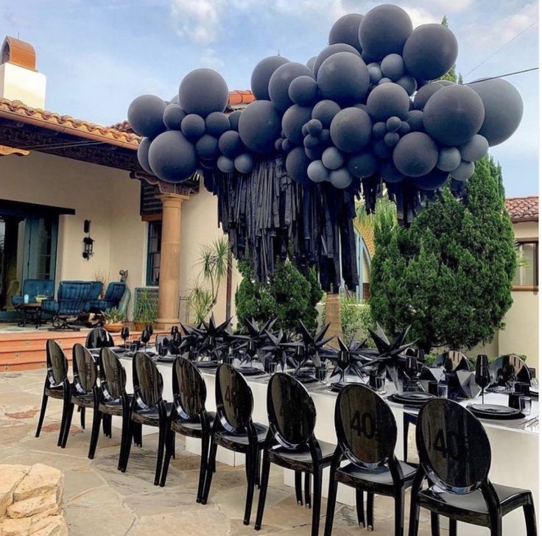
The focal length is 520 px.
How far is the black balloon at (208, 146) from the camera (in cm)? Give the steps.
Edges: (206, 134), (206, 160)
Real span ≈ 17.2 cm
Span in the image = 160 - 134 = 26 px
Distance from the camera = focal length * real span / span in the image = 520 * 17.2 / 26 = 344.0 cm
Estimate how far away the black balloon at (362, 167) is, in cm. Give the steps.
Edges: (347, 165), (378, 165)
Real span ≈ 16.7 cm
Span in the image = 378 - 347 = 31 px
Distance from the camera = focal length * real span / span in the image = 520 * 16.7 / 31 = 280.1 cm
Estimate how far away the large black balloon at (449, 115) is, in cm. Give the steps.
Edges: (453, 84), (453, 147)
Real span ≈ 30.5 cm
Span in the image = 147 - 84 = 63 px
Distance from the camera = focal length * real span / span in the image = 520 * 30.5 / 63 = 251.7 cm
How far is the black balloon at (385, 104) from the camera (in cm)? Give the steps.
Edges: (366, 102), (409, 102)
Real span ≈ 22.3 cm
Span in the image = 409 - 366 = 43 px
Distance from the camera = focal length * real span / span in the image = 520 * 22.3 / 43 = 269.7 cm
